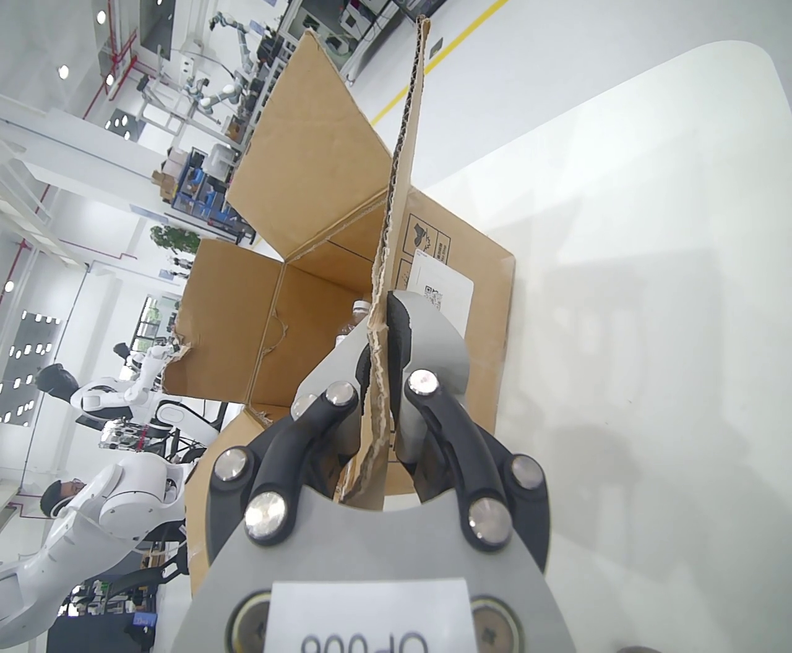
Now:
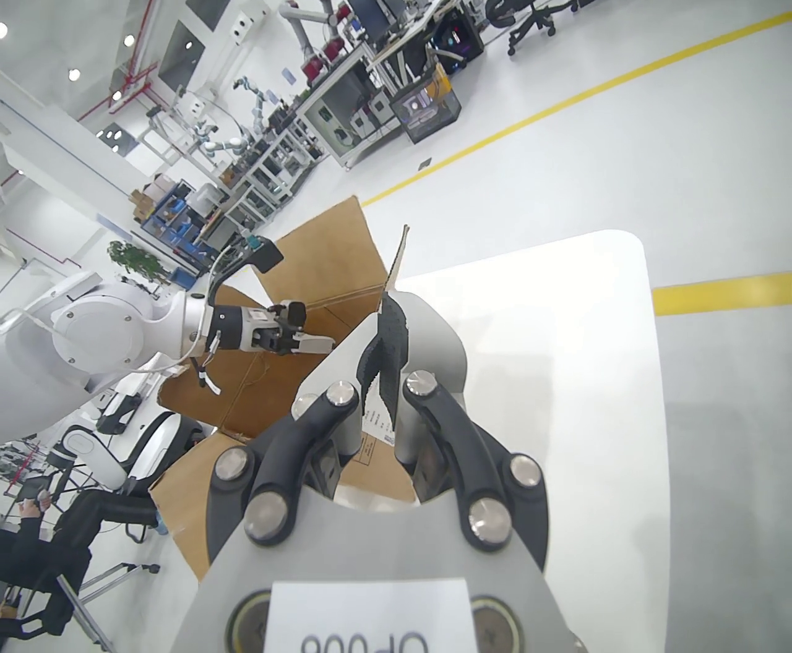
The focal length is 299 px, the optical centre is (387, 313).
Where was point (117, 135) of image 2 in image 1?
[124, 120]
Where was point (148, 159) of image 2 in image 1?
[158, 136]
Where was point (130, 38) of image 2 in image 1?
[101, 14]
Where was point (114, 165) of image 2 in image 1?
[129, 152]
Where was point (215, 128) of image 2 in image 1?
[206, 81]
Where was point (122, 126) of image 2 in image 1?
[125, 110]
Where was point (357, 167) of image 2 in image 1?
[361, 77]
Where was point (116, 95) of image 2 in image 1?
[109, 79]
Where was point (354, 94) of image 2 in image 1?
out of view
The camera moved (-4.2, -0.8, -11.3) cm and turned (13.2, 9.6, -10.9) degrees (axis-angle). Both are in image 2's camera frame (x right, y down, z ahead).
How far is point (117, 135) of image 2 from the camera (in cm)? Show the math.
Match in image 1: (124, 120)
Lens distortion: too large to triangulate
Depth ≈ 473.6 cm
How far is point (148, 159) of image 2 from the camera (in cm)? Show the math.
Match in image 1: (158, 136)
Lens distortion: too large to triangulate
Depth ≈ 460.3 cm
